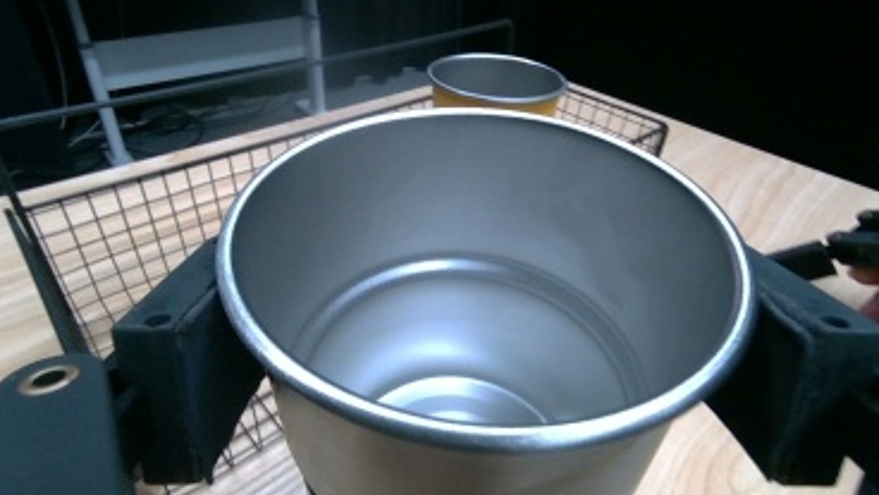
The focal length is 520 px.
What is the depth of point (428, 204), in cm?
11.0
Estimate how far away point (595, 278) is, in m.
0.102
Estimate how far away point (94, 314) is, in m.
0.297
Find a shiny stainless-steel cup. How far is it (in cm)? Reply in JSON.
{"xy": [483, 273], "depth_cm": 12.3}
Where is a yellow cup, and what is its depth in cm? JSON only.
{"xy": [481, 80], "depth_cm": 35.8}
